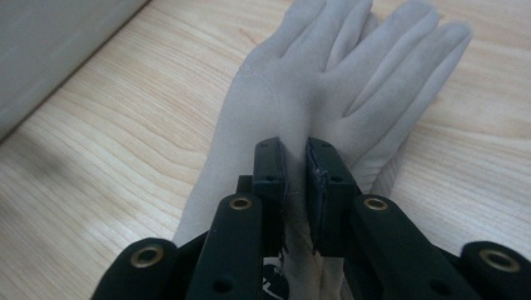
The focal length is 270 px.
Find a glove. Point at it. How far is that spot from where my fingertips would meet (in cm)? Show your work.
Where the fingertips would meet: at (286, 165), depth ≈ 11.2 cm
Glove: at (340, 80), depth ≈ 12.8 cm
Ahead = object depth − fingertip depth = 12.8 − 11.2 = 1.6 cm
Right of the fingertips ≈ 2.6 cm
Down from the fingertips ≈ -3.9 cm
Straight-line distance = √(ahead² + right² + down²) = √(1.6² + 2.6² + (-3.9)²) = 5.0 cm
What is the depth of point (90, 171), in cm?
17.3
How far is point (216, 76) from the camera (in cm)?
18.8
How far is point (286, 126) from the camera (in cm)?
11.2
